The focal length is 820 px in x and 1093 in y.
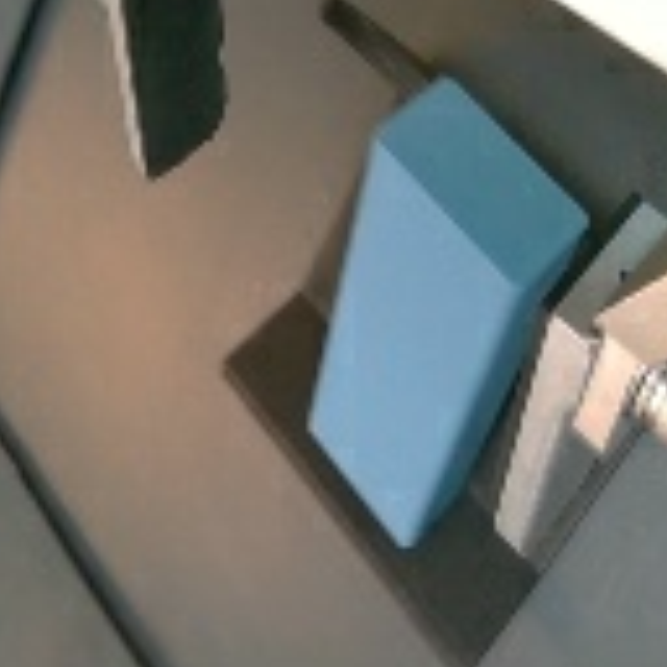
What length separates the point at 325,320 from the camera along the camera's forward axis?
31.0 centimetres

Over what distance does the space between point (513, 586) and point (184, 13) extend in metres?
0.18

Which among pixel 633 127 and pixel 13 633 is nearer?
pixel 633 127

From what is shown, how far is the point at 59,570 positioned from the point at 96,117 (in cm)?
15.6

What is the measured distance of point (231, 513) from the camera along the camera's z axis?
33.8cm

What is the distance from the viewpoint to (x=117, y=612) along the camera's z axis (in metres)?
0.37

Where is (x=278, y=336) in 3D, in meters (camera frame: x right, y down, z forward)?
(-0.020, 0.001, 0.304)

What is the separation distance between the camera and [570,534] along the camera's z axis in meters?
0.27

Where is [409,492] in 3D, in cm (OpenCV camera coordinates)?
(2.4, 3.8, 25.4)

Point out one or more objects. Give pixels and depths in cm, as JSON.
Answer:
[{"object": "block", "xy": [435, 294], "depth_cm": 21.4}]

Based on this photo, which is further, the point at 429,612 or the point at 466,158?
the point at 429,612

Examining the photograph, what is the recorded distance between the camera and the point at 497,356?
0.694ft

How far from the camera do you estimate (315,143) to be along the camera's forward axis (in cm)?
31.9

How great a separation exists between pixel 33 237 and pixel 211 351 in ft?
0.36

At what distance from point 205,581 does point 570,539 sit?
0.15m

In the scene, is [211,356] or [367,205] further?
[211,356]

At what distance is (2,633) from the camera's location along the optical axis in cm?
35.1

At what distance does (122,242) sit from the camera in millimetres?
362
